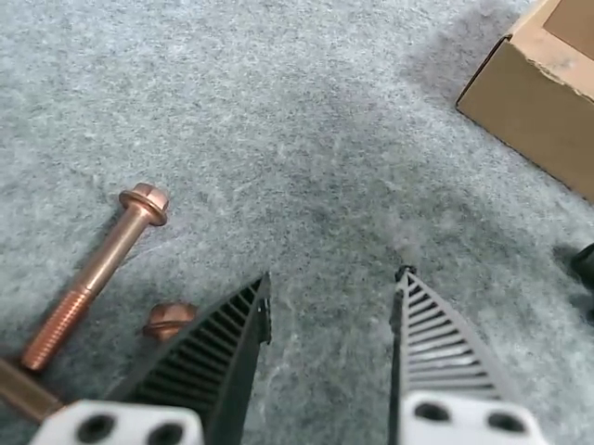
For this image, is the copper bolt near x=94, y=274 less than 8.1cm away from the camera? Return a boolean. False
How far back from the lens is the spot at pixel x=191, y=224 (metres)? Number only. 0.179
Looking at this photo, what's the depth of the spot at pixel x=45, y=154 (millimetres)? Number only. 182
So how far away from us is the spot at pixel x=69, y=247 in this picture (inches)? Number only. 6.4
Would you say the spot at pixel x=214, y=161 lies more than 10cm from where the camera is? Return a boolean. True
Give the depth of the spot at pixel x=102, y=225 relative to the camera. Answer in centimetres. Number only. 17.0
